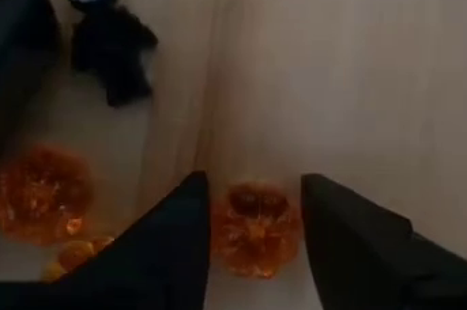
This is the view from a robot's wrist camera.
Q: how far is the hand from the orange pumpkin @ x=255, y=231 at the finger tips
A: 1.0 centimeters
